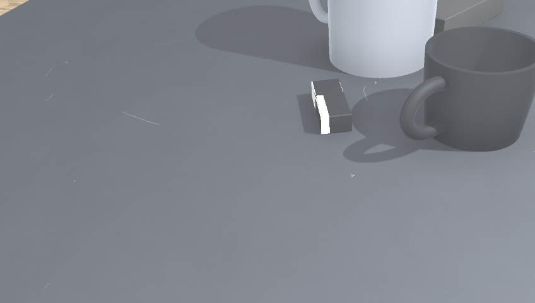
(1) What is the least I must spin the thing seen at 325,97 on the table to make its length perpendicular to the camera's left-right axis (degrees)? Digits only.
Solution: 1
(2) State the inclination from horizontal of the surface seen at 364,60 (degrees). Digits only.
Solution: 89
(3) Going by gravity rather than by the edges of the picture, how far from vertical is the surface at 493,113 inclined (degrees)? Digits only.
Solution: 4
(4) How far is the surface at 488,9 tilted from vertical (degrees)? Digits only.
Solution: 0
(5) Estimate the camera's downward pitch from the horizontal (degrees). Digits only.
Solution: 35
